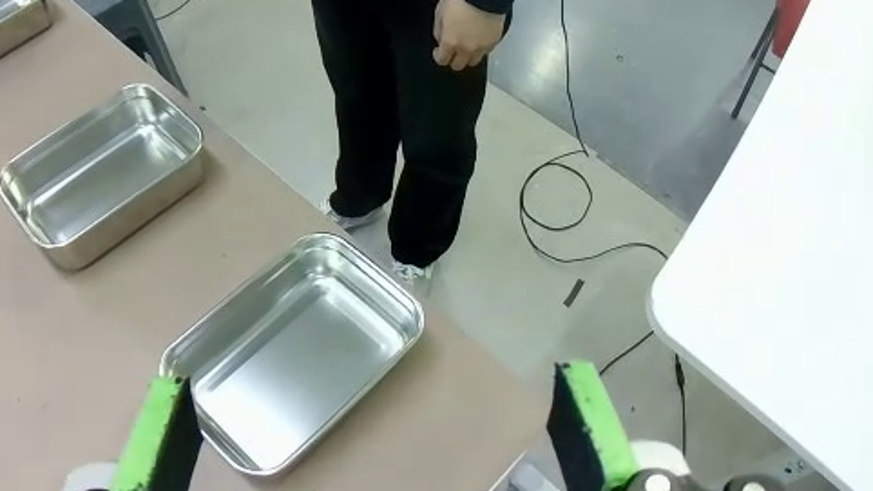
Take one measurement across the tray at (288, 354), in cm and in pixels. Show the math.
Actual size ≈ 12.8 cm
Edges: (236, 292), (348, 410)
Apparent size = √((348 - 236)² + (410 - 292)²) = 163 px
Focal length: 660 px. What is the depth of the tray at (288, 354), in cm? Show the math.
Depth = focal length · actual size / apparent size = 660 · 12.8 / 163 = 51.8 cm
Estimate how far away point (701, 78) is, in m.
2.032
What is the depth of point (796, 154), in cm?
68.1
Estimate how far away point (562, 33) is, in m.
2.149
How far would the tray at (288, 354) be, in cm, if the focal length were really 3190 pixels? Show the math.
Depth = focal length · actual size / apparent size = 3190 · 12.8 / 163 = 250.5 cm
